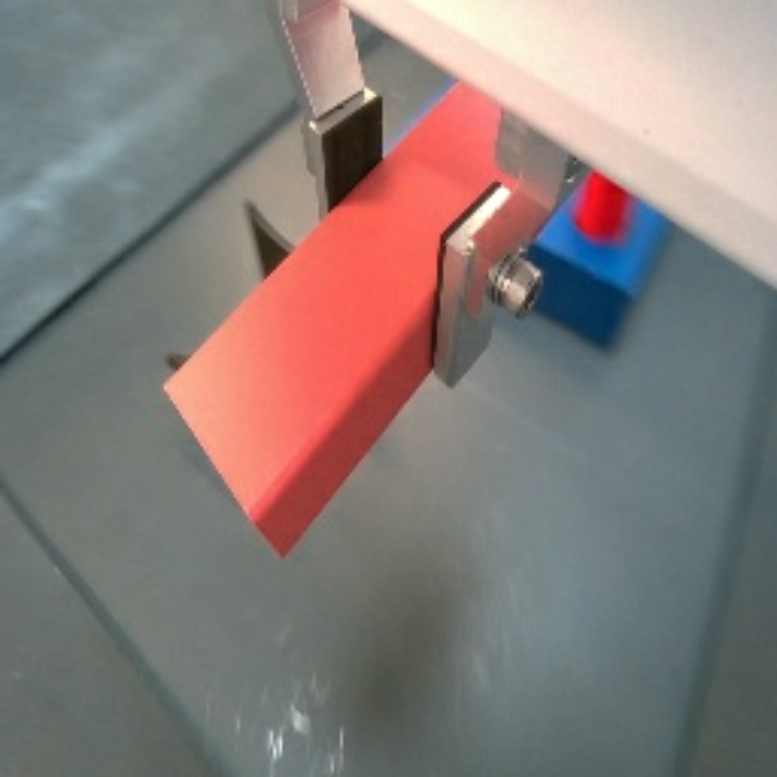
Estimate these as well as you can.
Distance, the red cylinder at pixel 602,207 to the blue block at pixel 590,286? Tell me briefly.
Around 4.3 cm.
